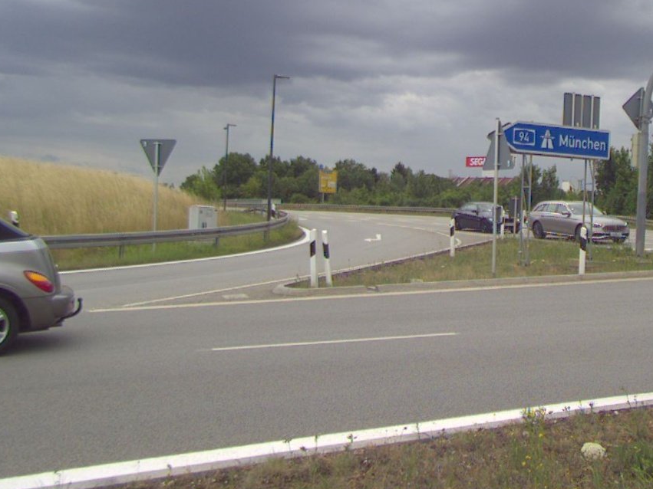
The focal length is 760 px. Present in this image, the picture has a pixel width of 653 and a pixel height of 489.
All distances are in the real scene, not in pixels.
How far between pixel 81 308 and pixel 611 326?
610cm

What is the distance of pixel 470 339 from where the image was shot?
821cm

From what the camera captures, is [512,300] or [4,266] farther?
[512,300]

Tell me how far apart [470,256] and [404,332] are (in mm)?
11738

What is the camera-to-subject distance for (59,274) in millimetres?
8198

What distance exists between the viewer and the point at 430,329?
906cm

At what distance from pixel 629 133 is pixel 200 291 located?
43.4 feet

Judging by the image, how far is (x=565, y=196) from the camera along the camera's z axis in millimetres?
58612

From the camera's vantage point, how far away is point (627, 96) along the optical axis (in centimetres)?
1900

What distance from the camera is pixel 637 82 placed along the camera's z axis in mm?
19774

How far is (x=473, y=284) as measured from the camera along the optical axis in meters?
13.3

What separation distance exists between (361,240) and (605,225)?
8648 mm

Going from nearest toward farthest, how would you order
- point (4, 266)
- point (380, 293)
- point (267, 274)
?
point (4, 266), point (380, 293), point (267, 274)

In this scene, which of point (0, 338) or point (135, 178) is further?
point (135, 178)

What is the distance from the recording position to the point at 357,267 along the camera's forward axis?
15.9 metres

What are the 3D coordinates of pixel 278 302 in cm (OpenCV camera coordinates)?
(-68, 83, 1163)

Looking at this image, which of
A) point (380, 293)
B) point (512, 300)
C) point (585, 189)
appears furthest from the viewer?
point (585, 189)

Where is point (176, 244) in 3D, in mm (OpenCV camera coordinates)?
(-4078, -12, 22126)

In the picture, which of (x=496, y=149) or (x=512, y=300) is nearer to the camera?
(x=512, y=300)

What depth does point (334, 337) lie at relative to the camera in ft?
27.8

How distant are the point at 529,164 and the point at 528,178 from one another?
1250 millimetres

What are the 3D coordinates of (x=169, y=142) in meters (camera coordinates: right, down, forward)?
(-4.41, -2.83, 22.58)

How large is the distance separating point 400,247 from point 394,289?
351 inches
